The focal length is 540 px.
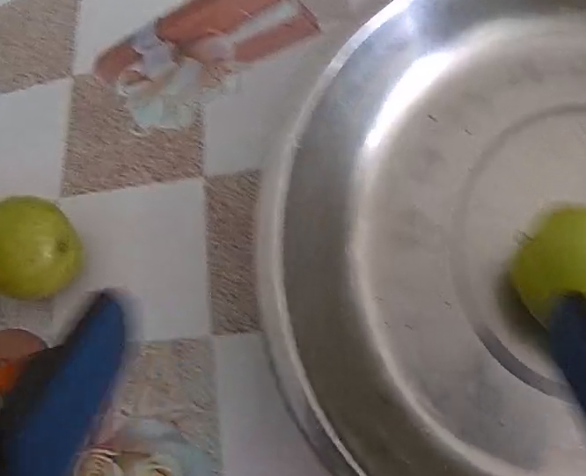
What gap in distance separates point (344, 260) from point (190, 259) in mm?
57

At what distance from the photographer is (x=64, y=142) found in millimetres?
224

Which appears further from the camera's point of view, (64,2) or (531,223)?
(64,2)

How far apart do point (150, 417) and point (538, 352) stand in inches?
5.28

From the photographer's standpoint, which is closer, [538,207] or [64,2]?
[538,207]

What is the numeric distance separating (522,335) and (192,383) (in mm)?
113

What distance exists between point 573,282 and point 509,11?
0.114 metres

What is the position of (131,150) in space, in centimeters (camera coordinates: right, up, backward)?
(-6.8, 3.5, -21.6)

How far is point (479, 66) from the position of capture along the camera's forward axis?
0.196 m

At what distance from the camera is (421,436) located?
160 millimetres

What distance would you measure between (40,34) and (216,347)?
0.184 metres

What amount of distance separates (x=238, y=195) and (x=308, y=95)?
0.162 ft

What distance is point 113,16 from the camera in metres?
0.237

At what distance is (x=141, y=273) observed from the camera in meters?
0.199

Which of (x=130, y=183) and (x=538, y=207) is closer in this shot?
(x=538, y=207)

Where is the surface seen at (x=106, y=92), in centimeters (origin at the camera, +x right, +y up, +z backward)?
(-8.5, 6.2, -22.6)

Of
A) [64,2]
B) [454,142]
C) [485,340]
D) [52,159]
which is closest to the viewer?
[485,340]

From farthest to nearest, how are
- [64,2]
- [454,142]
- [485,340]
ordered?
1. [64,2]
2. [454,142]
3. [485,340]

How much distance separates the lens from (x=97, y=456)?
0.588 feet

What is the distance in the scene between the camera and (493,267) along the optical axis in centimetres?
17.7

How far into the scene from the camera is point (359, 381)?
0.532 ft

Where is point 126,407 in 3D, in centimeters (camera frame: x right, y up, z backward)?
(-6.0, -6.3, -18.3)

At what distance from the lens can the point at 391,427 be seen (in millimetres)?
158
